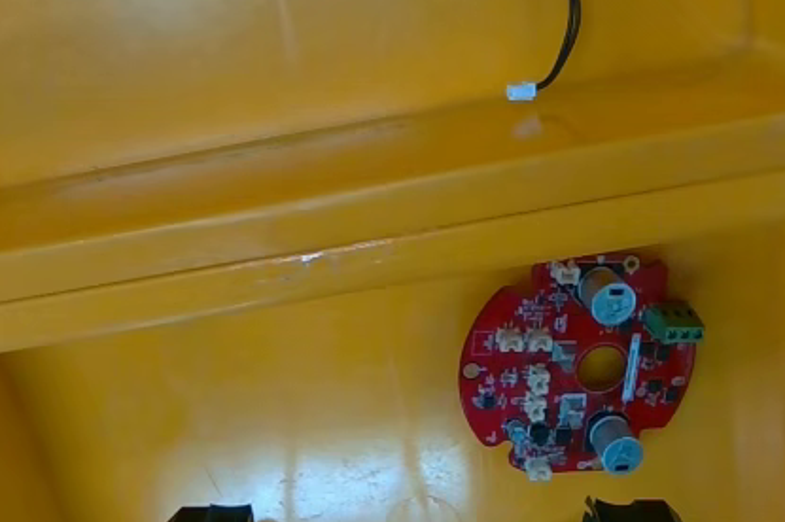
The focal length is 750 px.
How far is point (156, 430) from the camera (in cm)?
29.7
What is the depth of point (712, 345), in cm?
28.5
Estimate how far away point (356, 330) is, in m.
0.28
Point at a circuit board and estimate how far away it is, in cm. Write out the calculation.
Position in the image: (521, 369)
Edges: (463, 404), (652, 335)
Span in pixels = √((652 − 463)² + (404 − 335)²) = 201 px
Real span ≈ 7.5 cm
Depth = focal length × real span / span in pixels = 750 × 7.5 / 201 = 28.0 cm
